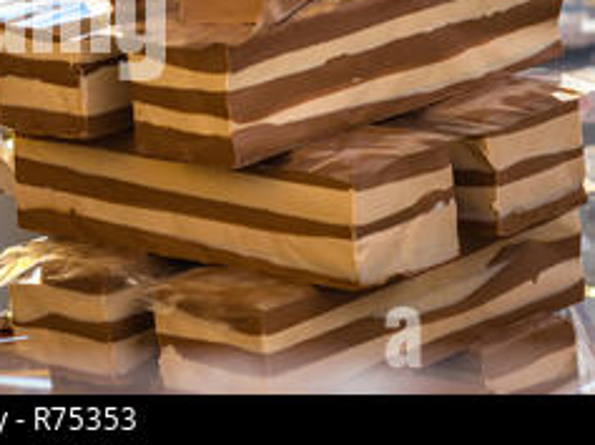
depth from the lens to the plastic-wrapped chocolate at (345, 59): 46.3 in.
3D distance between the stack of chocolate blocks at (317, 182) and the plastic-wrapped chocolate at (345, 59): 2.9 in.
